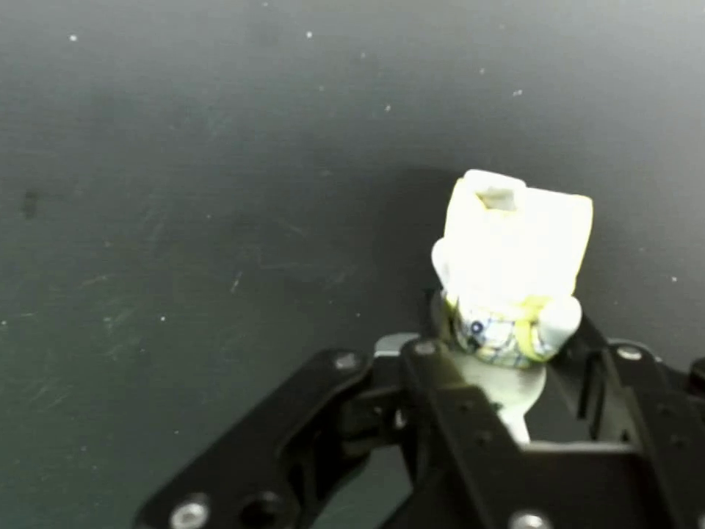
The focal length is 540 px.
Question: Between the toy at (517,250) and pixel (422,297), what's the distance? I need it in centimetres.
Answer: 4.5 cm

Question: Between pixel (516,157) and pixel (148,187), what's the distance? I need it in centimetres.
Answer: 11.4 cm

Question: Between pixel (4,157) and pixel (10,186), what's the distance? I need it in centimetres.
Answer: 0.9 cm

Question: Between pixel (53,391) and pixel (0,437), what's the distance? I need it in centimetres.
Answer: 3.2 cm

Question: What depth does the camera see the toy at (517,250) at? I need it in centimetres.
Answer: 14.3 cm

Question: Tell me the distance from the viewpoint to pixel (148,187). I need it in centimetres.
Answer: 17.4 cm

